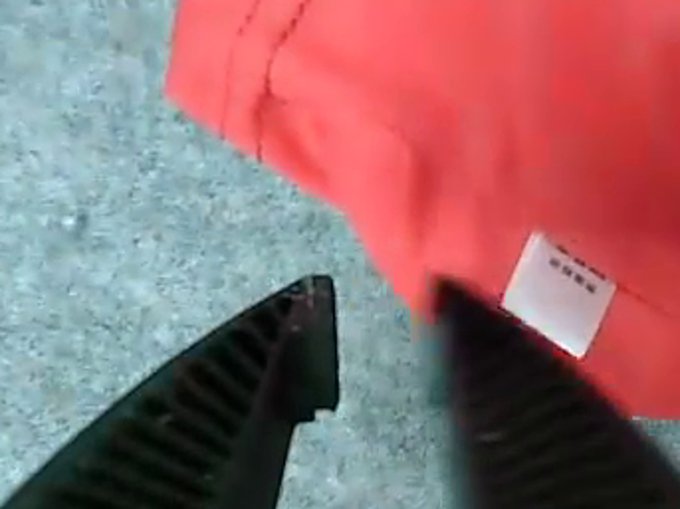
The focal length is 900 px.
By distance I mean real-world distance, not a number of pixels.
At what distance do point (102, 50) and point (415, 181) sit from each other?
0.192 feet

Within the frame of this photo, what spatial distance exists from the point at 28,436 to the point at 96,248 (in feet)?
0.17

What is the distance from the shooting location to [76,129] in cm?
16.2

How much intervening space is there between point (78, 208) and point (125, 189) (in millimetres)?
10

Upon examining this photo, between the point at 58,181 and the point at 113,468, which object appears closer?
the point at 113,468

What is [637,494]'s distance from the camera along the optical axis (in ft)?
0.29

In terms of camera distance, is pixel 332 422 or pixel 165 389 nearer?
pixel 165 389

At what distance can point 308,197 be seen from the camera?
0.17 m

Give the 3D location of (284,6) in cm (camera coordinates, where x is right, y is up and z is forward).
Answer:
(-0.9, 4.1, 14.8)

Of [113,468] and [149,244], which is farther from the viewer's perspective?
[149,244]

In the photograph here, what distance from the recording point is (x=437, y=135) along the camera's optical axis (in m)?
0.15

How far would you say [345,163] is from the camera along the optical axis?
0.16 metres

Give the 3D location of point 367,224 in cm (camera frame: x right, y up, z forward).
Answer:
(0.5, 0.5, 16.4)

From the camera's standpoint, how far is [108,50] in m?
0.15

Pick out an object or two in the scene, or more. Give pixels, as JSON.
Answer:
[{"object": "small white tag", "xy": [566, 290]}, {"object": "red shirt", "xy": [653, 50]}]

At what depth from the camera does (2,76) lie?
156mm

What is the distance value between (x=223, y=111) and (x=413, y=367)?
6.7 centimetres

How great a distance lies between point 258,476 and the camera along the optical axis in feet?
0.35
